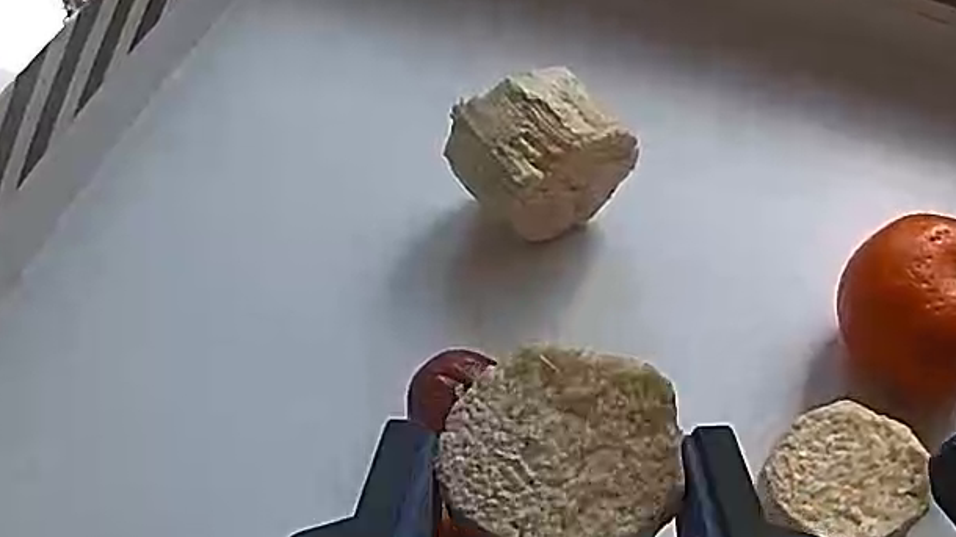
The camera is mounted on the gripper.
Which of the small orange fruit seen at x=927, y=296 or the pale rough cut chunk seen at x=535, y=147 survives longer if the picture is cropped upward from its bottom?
the pale rough cut chunk
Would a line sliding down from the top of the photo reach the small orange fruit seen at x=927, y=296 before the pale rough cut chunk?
no
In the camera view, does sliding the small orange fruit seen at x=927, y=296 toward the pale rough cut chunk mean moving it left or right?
left
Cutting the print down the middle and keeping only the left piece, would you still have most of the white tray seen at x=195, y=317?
yes
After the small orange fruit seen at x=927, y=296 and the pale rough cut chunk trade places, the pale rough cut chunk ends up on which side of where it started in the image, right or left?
right
